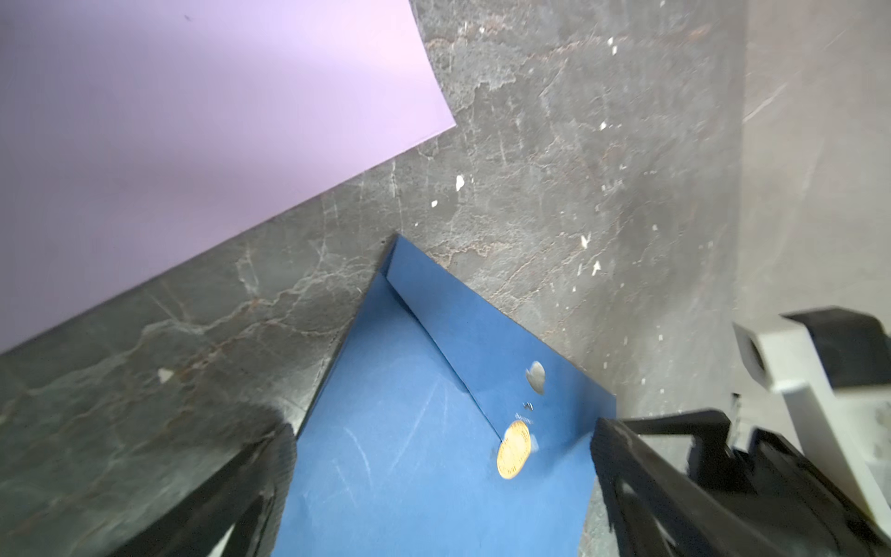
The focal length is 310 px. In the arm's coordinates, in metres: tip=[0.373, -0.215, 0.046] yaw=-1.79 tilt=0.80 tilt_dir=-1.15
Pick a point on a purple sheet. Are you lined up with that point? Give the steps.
Purple sheet: pixel (184, 114)
Spot straight below the gripper: (395, 407)
Offset right in the image ≈ -0.059 m
Offset up in the image ≈ 0.086 m
Image right, in the arm's axes = (cos(yaw), sin(yaw)) = (cos(-1.79), sin(-1.79)) = (-0.217, -0.976)
Image up, in the arm's axes = (-sin(yaw), cos(yaw)) = (0.976, -0.217)
Move = offset right × image right + offset up × image up = -0.059 × (-0.217, -0.976) + 0.086 × (0.976, -0.217) = (0.097, 0.039) m
New position = tip + move = (0.373, -0.215) + (0.097, 0.039) = (0.470, -0.176) m
Distance to move = √(0.097² + 0.039²) = 0.105 m
Lined up (within 0.02 m)? 0.105 ≥ 0.02, so no
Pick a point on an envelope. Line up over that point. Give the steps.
Envelope: pixel (400, 486)
Spot straight below the gripper: (395, 407)
Offset right in the image ≈ 0.003 m
Offset up in the image ≈ -0.030 m
Image right, in the arm's axes = (cos(yaw), sin(yaw)) = (cos(-1.79), sin(-1.79)) = (-0.217, -0.976)
Image up, in the arm's axes = (-sin(yaw), cos(yaw)) = (0.976, -0.217)
Move = offset right × image right + offset up × image up = 0.003 × (-0.217, -0.976) + (-0.030) × (0.976, -0.217) = (-0.030, 0.004) m
New position = tip + move = (0.373, -0.215) + (-0.030, 0.004) = (0.343, -0.211) m
Distance to move = √((-0.030)² + 0.004²) = 0.030 m
Lined up to begin with (within 0.02 m)? 0.030 ≥ 0.02, so no
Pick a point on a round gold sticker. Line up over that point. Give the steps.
Round gold sticker: pixel (515, 449)
Spot straight below the gripper: (395, 407)
Offset right in the image ≈ 0.073 m
Offset up in the image ≈ -0.043 m
Image right, in the arm's axes = (cos(yaw), sin(yaw)) = (cos(-1.79), sin(-1.79)) = (-0.217, -0.976)
Image up, in the arm's axes = (-sin(yaw), cos(yaw)) = (0.976, -0.217)
Move = offset right × image right + offset up × image up = 0.073 × (-0.217, -0.976) + (-0.043) × (0.976, -0.217) = (-0.058, -0.062) m
New position = tip + move = (0.373, -0.215) + (-0.058, -0.062) = (0.315, -0.277) m
Distance to move = √((-0.058)² + (-0.062)²) = 0.085 m
Lined up to begin with (within 0.02 m)? 0.085 ≥ 0.02, so no
